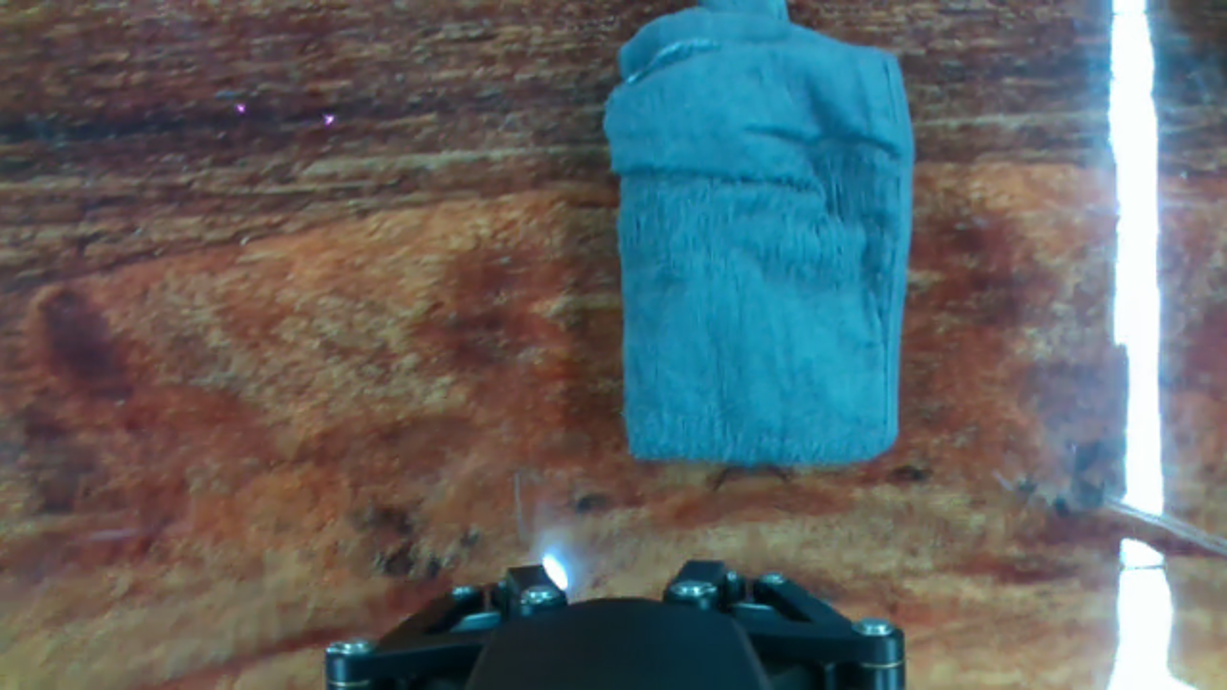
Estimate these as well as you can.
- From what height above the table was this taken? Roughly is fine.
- 381 millimetres
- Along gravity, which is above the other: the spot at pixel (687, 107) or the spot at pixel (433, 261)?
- the spot at pixel (687, 107)
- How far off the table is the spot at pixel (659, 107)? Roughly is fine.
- 51 millimetres
